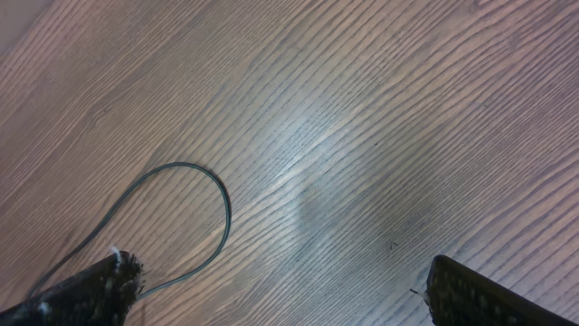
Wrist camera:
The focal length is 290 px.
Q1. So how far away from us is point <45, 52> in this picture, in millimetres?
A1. 382

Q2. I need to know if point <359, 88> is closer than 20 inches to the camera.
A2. yes

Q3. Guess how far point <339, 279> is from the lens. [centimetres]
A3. 30.2

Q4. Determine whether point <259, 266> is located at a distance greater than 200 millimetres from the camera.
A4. yes

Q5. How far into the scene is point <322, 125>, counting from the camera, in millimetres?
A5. 312

